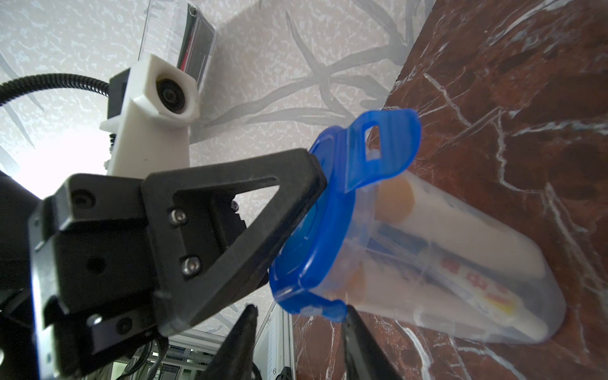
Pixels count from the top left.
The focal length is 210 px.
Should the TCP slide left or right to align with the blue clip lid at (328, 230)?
Right

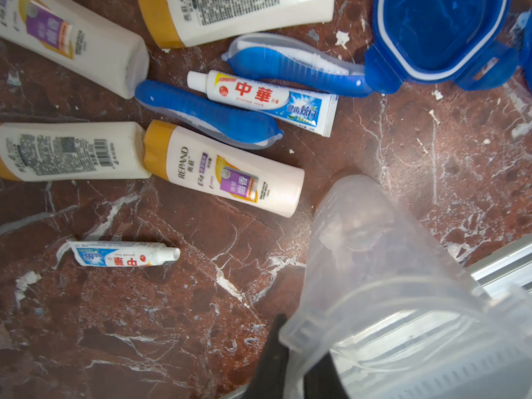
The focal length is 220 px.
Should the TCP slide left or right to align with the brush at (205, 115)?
Left

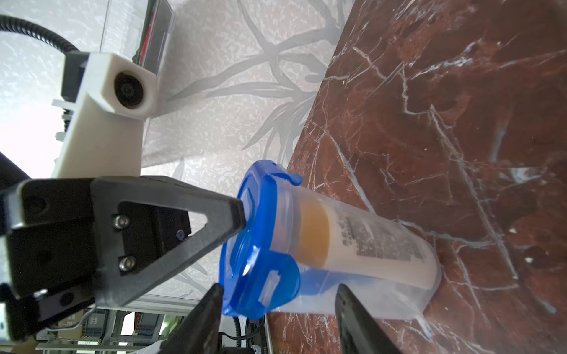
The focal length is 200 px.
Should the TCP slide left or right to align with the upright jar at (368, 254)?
Right

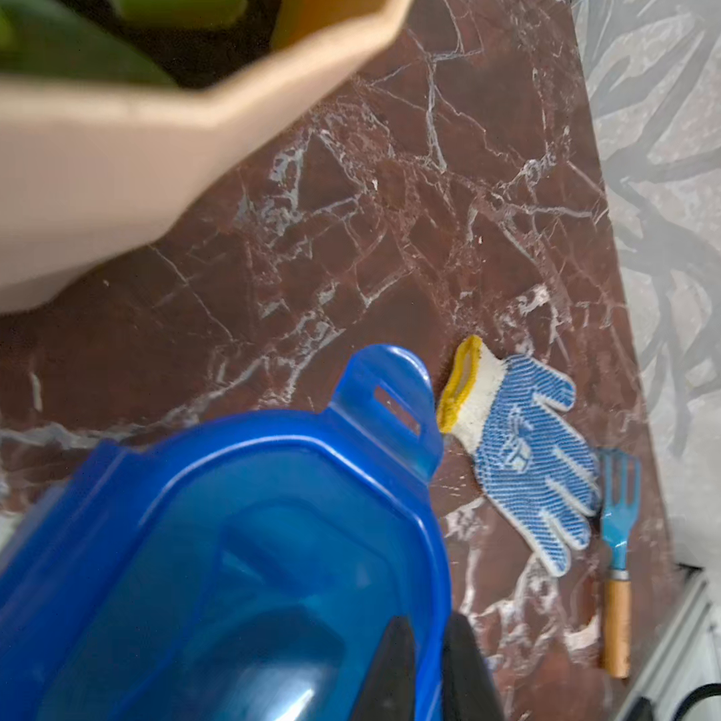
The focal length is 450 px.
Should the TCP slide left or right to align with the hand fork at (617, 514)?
Right

